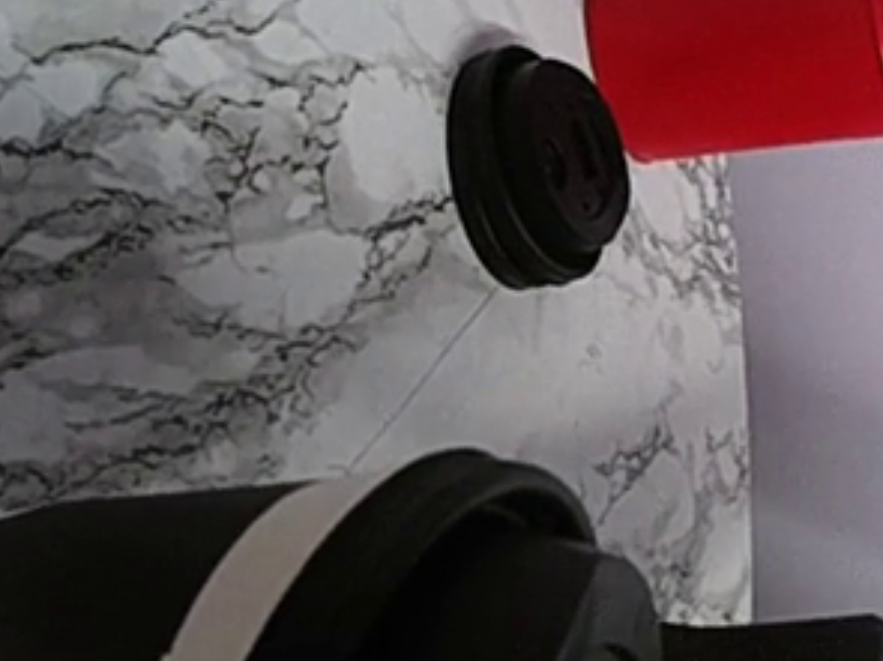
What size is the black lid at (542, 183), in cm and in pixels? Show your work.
Real size ≈ 8.5 cm
Opposite edges: (498, 52), (574, 279)
Apparent size = √((574 − 498)² + (279 − 52)²) = 239 px
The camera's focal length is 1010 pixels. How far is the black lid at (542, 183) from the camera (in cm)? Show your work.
Depth = focal length × real size ÷ apparent size = 1010 × 8.5 ÷ 239 = 35.9 cm
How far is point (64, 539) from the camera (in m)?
0.141
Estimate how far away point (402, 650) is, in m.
0.094
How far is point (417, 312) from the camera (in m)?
0.315
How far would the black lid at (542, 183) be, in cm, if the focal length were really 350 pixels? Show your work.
Depth = focal length × real size ÷ apparent size = 350 × 8.5 ÷ 239 = 12.4 cm
